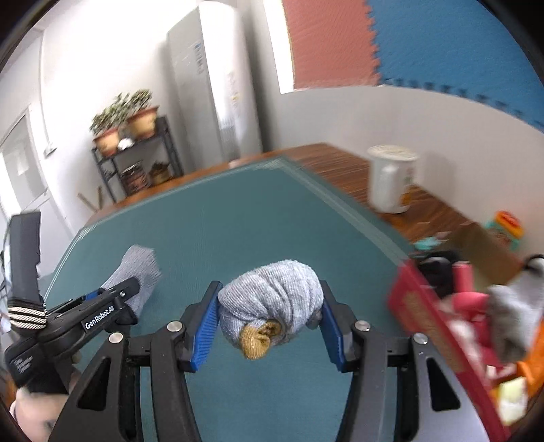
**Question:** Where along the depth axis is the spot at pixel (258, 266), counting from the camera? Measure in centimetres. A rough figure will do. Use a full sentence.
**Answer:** From the viewpoint of this photo, the spot at pixel (258, 266) is 27 cm away.

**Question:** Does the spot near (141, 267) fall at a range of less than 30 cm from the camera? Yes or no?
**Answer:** yes

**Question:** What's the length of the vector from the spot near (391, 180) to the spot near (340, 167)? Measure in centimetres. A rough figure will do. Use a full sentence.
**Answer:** The estimated distance from the spot near (340, 167) to the spot near (391, 180) is 25 cm.

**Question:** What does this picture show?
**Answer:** A robot gripper holds a bundled grey fabric item above a mat-covered table, with a box of assorted soft items to the right.

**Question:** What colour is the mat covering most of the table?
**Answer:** Dark green

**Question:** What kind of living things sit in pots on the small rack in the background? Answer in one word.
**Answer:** Plants

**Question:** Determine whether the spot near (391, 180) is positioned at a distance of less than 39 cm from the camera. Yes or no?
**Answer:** yes

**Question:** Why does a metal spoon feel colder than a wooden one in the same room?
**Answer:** Metal conducts heat away from your hand faster than wood does.

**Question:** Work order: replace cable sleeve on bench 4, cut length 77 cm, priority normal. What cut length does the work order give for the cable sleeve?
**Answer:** 77 cm

